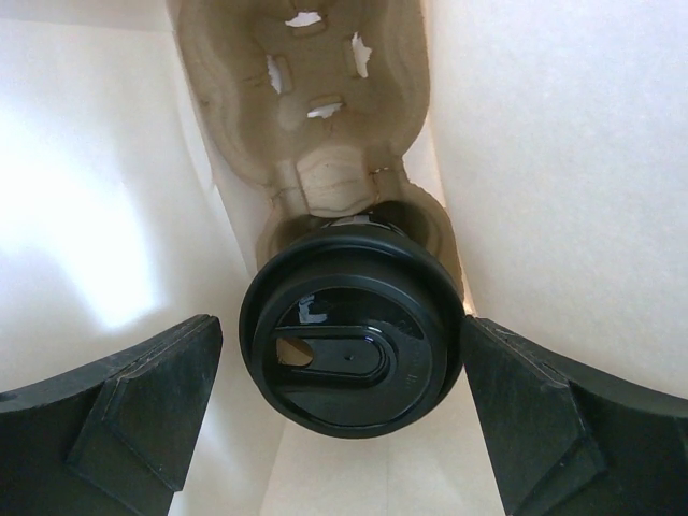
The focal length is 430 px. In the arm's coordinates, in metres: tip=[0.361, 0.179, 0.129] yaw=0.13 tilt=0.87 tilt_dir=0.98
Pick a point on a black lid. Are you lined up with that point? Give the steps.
Black lid: pixel (355, 295)
Going straight down, the gripper lands at: (333, 309)
Offset right in the picture ≈ -0.004 m
Offset up in the picture ≈ 0.011 m
Picture right, in the arm's axes = (cos(yaw), sin(yaw)) = (cos(0.13), sin(0.13)) = (0.992, 0.130)
Picture up, in the arm's axes = (-sin(yaw), cos(yaw)) = (-0.130, 0.992)
Move = offset right × picture right + offset up × picture up = -0.004 × (0.992, 0.130) + 0.011 × (-0.130, 0.992) = (-0.005, 0.010) m
Goal = tip + move = (0.361, 0.179) + (-0.005, 0.010) = (0.356, 0.189) m
Distance to move = √((-0.005)² + 0.010²) = 0.011 m
Lined up (within 0.02 m)? 0.011 < 0.02, so yes
